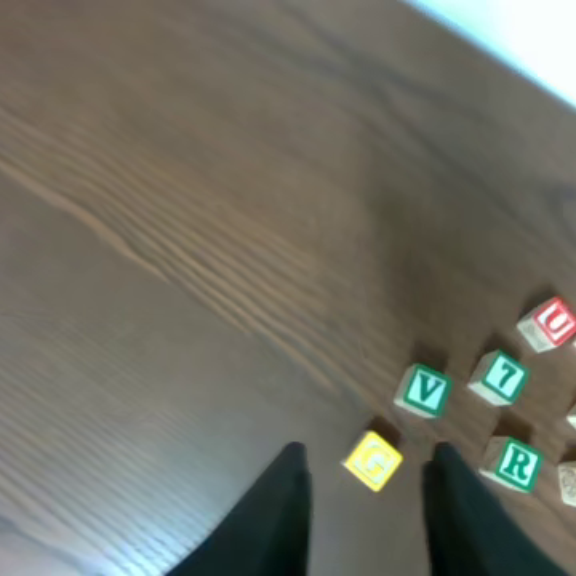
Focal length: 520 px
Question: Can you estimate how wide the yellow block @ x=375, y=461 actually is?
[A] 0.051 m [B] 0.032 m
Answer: B

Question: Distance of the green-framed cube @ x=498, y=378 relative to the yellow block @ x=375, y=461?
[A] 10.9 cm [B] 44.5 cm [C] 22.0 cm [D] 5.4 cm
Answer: A

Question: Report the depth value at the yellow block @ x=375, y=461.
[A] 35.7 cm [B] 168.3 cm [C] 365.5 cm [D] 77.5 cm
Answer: A

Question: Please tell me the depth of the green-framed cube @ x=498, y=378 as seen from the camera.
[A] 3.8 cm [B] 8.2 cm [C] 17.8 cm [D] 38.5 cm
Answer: D

